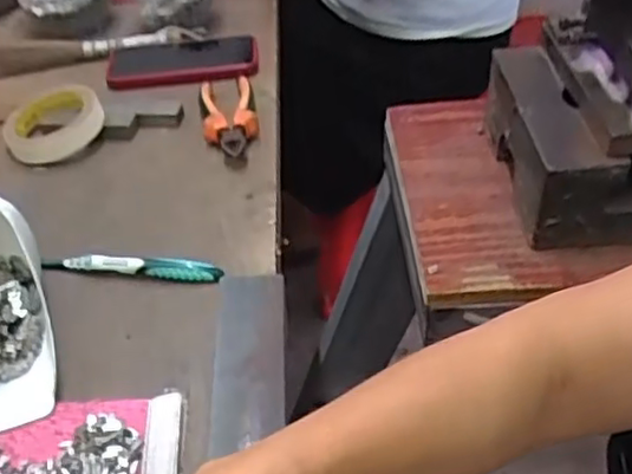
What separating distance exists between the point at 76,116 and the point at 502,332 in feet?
1.753

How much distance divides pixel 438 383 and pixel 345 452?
6.2 centimetres

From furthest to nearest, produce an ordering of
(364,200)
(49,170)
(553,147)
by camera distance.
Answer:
(364,200), (49,170), (553,147)

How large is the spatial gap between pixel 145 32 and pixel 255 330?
505 mm

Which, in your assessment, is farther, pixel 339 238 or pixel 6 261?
pixel 339 238

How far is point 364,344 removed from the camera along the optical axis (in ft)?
3.219

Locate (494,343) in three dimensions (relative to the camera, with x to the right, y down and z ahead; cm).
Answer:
(9.4, 5.8, 40.9)

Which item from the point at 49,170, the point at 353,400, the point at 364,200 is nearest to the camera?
the point at 353,400

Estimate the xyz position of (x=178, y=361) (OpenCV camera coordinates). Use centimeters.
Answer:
(-9.6, 8.7, 51.8)

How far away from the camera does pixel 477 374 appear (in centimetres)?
39.3

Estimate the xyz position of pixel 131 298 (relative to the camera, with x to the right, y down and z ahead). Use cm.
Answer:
(-14.4, 4.8, 58.0)

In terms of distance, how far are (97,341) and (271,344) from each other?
0.427 ft

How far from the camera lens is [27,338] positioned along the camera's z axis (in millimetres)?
519

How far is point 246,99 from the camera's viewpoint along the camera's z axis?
785 mm

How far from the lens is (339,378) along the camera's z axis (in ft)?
3.329

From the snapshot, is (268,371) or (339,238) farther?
(339,238)

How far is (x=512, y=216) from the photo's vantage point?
0.690 metres

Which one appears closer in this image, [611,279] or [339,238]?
[611,279]

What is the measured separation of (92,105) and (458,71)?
2.566ft

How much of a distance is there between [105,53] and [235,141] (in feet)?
0.951

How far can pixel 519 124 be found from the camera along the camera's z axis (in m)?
0.675

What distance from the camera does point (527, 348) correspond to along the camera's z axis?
398mm

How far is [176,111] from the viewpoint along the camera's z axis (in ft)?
2.589
